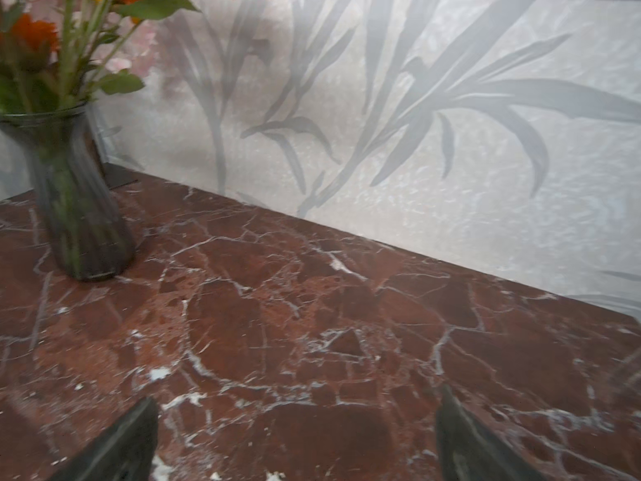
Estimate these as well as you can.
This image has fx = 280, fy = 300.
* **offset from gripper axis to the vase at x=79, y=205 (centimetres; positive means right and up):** [-28.4, -2.6]
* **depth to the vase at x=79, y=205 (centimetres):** 36.4
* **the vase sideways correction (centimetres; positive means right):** -28.4
